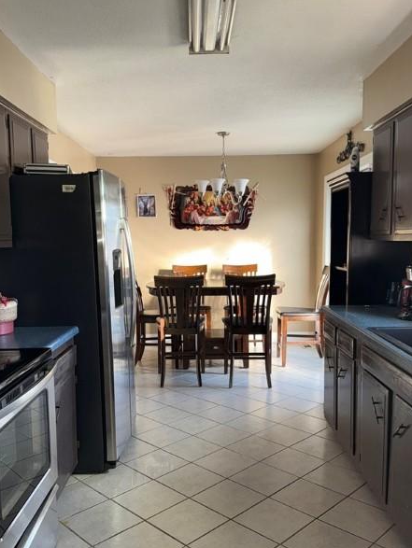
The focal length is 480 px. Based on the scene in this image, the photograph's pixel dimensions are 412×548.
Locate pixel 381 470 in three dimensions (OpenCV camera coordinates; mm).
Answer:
(823, 924, 2229)

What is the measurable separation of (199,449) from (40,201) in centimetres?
182

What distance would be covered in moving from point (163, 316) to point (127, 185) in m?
2.52

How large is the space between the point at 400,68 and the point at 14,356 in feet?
8.64

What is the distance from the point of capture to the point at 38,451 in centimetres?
204

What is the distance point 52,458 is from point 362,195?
2.53 meters

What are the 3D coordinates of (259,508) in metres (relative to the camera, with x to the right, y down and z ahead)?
(0.27, 1.19, 2.40)

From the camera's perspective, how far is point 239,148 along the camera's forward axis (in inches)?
238

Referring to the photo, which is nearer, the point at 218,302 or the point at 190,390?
the point at 190,390

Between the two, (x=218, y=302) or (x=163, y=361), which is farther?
(x=218, y=302)

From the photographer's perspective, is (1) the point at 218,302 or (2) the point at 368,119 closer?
(2) the point at 368,119

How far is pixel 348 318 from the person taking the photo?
287 cm

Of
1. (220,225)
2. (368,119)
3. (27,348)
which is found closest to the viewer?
(27,348)

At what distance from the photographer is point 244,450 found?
10.1 ft

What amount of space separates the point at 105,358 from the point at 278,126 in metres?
3.13

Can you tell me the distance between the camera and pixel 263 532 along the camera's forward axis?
2.20 metres

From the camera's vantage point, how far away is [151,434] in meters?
3.36

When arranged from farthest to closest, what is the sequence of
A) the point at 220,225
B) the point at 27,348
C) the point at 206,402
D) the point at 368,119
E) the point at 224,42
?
the point at 220,225 → the point at 206,402 → the point at 368,119 → the point at 224,42 → the point at 27,348

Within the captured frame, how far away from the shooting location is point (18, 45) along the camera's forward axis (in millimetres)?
2822

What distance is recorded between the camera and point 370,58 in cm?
311

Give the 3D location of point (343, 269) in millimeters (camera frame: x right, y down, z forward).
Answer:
(1023, -32, 3614)

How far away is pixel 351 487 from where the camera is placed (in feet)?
8.47

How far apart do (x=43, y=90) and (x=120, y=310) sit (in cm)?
159
